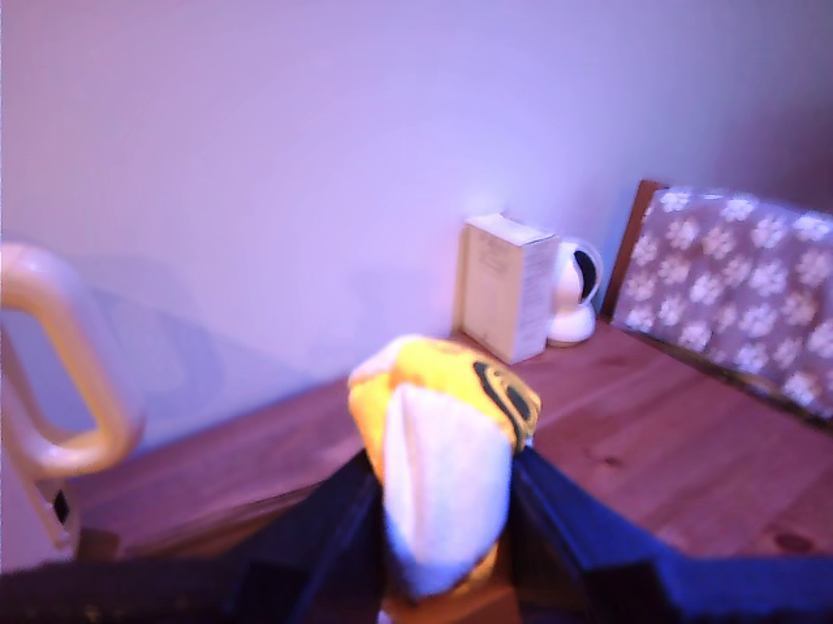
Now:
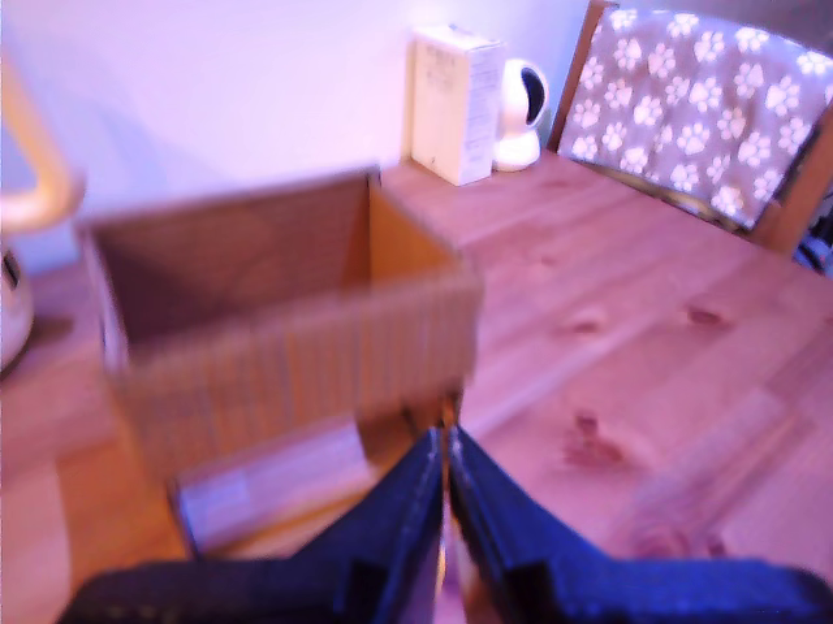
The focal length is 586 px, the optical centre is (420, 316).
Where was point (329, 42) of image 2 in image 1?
[387, 238]
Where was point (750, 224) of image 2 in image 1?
[827, 415]
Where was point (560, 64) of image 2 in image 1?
[609, 233]
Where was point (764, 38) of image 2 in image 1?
[826, 229]
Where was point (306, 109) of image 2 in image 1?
[361, 298]
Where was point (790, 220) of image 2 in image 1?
out of view
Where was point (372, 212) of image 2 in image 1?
hidden
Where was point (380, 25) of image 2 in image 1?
[436, 218]
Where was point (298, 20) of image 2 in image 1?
[359, 223]
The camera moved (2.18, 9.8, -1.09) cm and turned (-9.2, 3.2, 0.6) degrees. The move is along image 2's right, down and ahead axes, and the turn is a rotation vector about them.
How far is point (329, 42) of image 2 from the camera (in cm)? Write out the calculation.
In image 1: (387, 238)
Lens distortion: small
Corrected for the turn = (387, 238) rotated by (9.2, -3.2, -0.6) degrees = (351, 139)
Disparity in y = 139 - 42 = 97 px
Pixels from centre = 139 - 316 = -177 px
Depth = (focal length · move down - pixels from centre · move ahead) / disparity = (586 · 9.8 - (-177) · (-1.09)) / 97 = (5742.8 - 192.93) / 97 = 5549.87 / 97 = 57.2 cm
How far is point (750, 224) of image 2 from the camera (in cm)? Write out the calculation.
In image 1: (827, 415)
Lens distortion: small
Corrected for the turn = (827, 415) rotated by (9.2, -3.2, -0.6) degrees = (776, 314)
Disparity in y = 314 - 224 = 90 px
Pixels from centre = 314 - 316 = -2 px
Depth = (focal length · move down - pixels from centre · move ahead) / disparity = (586 · 9.8 - (-2) · (-1.09)) / 90 = (5742.8 - 2.18) / 90 = 5740.62 / 90 = 63.8 cm
